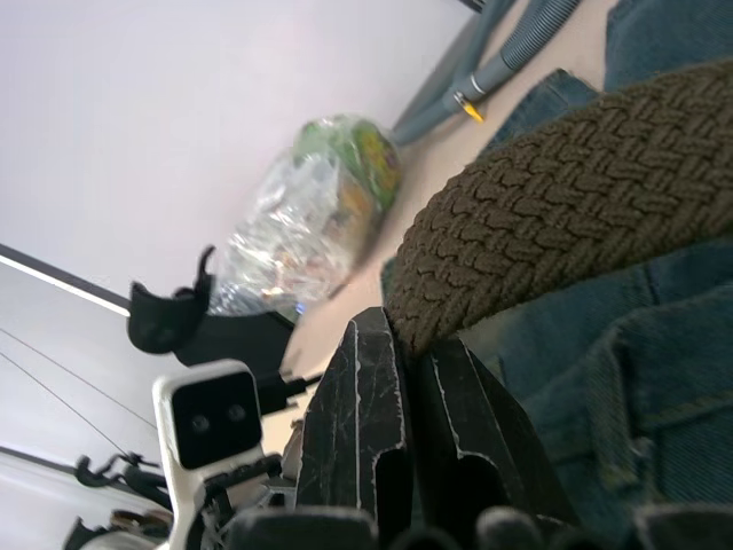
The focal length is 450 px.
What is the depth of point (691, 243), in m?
0.07
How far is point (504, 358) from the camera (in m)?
0.25
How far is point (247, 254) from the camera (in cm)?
67.4
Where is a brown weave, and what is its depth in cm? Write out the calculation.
Position in the image: (550, 219)
Endpoints: (537, 129), (594, 275)
Size in pixels = sqrt((594 - 537)^2 + (275 - 129)^2) = 157 px
Real size ≈ 2.6 cm
Depth = focal length * real size / size in pixels = 450 * 2.6 / 157 = 7.5 cm
